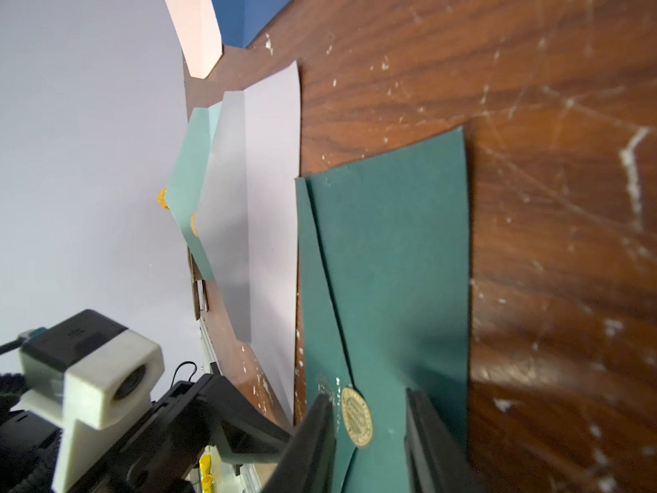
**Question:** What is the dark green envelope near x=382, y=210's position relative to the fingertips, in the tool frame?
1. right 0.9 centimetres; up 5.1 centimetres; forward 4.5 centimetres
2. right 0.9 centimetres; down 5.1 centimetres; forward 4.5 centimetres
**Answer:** 1

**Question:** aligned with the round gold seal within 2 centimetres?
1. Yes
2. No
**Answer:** 2

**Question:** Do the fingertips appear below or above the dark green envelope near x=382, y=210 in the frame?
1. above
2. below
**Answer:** 2

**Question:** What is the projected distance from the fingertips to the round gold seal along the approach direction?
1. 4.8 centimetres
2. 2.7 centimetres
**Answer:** 2

